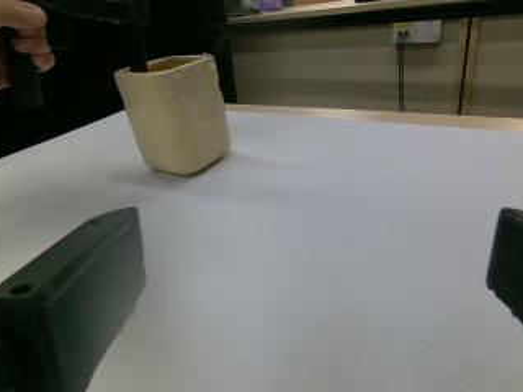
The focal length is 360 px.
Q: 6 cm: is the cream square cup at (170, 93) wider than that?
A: Yep.
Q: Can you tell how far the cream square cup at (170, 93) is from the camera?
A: That's 32.7 cm.
